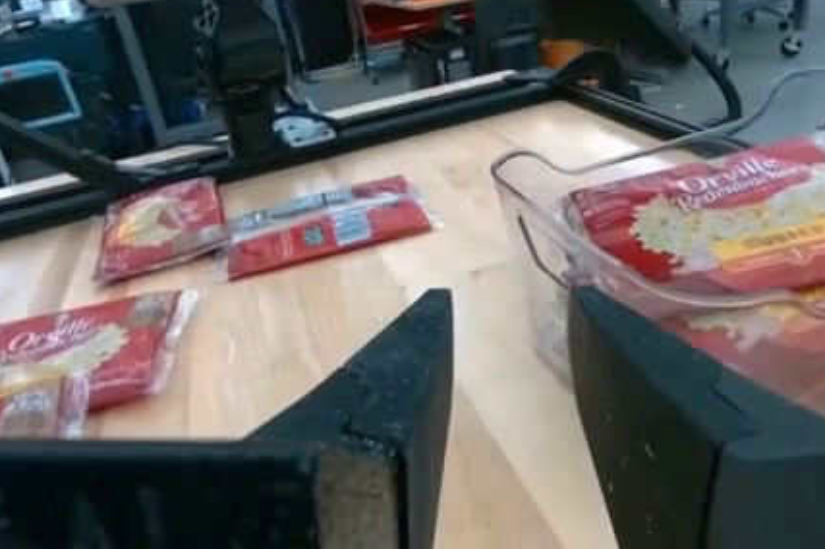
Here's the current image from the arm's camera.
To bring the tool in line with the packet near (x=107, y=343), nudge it left.
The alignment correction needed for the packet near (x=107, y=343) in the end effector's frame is 22.3 cm left and 16.1 cm down.
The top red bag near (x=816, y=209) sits 24.4 cm from the gripper's fingertips.
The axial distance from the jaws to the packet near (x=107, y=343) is 23.5 cm.
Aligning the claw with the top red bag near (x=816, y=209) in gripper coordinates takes 16.2 cm right and 4.9 cm down.
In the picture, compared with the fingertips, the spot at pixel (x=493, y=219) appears higher.
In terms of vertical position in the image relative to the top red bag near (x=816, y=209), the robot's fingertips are further down.
